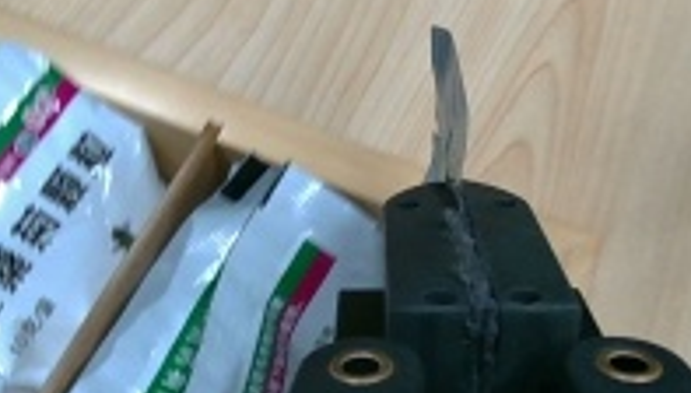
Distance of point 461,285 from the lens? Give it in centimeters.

9.3 centimeters

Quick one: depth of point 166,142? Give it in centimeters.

15.9 centimeters

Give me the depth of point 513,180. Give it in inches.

9.8 inches

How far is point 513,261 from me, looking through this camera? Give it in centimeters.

9.8 centimeters

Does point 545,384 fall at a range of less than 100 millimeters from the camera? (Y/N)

Y

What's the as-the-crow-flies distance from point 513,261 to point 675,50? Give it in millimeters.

227 millimeters

